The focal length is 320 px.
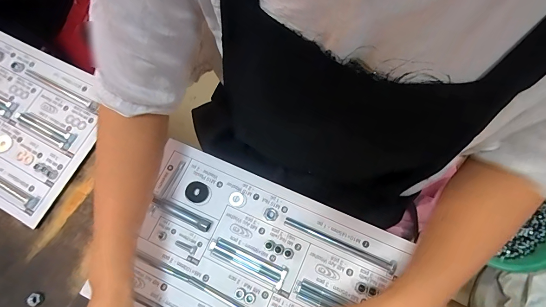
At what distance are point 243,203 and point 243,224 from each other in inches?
1.14

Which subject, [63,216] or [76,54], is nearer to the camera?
[63,216]

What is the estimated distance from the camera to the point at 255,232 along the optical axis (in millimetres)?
436

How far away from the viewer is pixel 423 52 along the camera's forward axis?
219 millimetres

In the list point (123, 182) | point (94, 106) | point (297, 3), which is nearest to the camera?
point (297, 3)

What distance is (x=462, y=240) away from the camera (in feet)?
1.010

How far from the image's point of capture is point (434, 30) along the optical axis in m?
0.205

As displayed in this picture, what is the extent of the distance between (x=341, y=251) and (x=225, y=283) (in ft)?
0.520

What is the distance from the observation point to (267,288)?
16.24 inches

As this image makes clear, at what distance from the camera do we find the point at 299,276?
415 mm

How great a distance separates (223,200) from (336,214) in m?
0.160

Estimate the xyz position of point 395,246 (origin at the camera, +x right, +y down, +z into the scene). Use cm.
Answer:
(15.8, 12.0, 41.1)

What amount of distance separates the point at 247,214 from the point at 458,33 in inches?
12.94

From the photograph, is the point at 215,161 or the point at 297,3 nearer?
the point at 297,3

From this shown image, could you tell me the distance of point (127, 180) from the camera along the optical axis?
36.6 centimetres

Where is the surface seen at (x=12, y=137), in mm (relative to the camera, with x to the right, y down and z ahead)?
(-417, -26, 510)

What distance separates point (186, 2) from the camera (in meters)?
0.284

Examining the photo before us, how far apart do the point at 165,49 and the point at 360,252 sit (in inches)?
13.31

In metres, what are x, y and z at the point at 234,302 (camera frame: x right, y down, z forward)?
(-0.049, 0.191, 0.409)

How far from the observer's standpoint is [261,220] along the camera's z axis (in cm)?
44.0

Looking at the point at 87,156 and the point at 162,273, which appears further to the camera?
the point at 87,156

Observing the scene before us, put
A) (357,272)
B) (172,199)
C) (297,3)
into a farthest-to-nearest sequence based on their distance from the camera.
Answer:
(172,199) → (357,272) → (297,3)

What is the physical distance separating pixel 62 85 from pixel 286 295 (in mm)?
489
